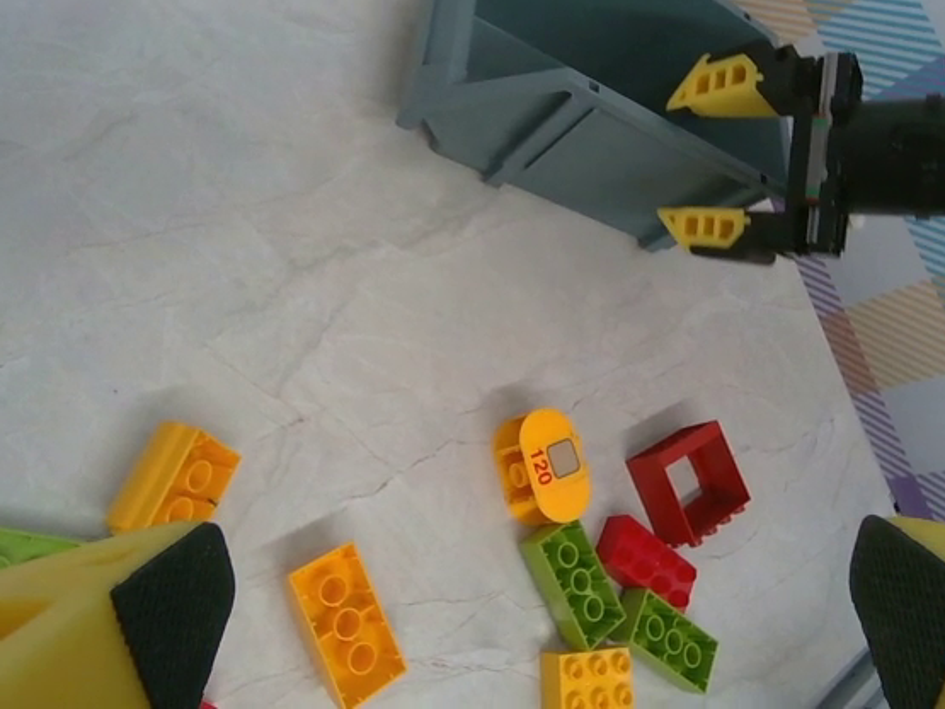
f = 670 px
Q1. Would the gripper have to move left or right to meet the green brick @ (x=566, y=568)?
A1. Should be right.

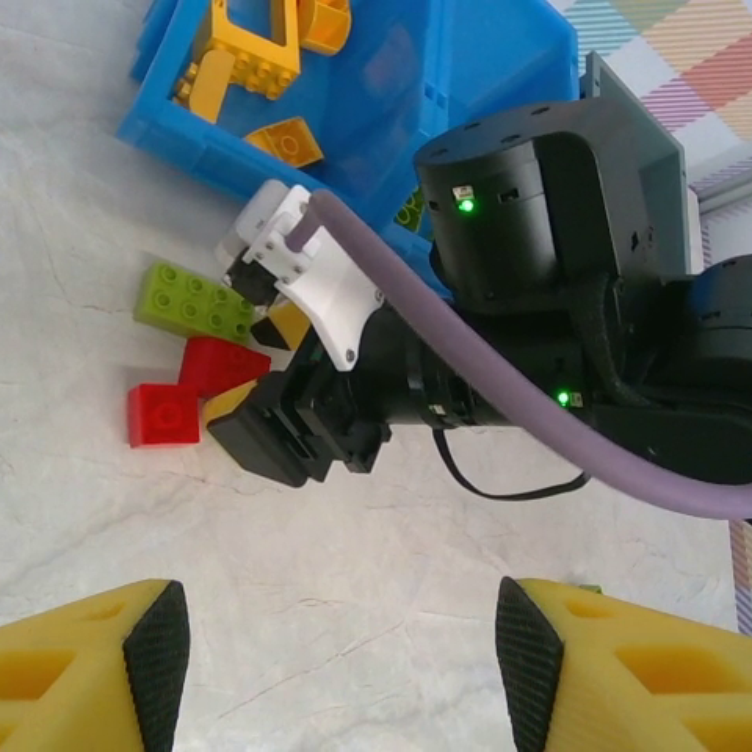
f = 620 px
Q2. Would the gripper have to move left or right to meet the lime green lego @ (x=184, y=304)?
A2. Should be left.

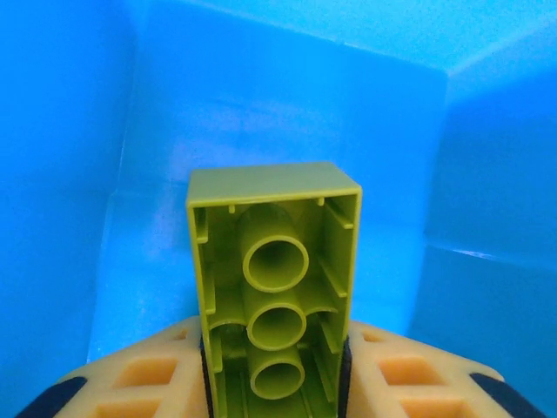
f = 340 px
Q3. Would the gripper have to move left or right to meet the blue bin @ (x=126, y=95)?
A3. Should be left.

